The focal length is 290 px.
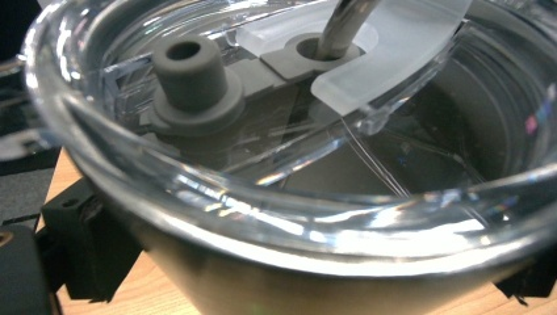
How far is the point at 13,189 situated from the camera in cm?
101.0

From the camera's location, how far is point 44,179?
1050 millimetres

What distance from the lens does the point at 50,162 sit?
3.627 ft

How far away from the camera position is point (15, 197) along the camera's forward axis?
98.7cm

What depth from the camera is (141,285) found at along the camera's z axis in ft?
0.80

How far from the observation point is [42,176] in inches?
41.68
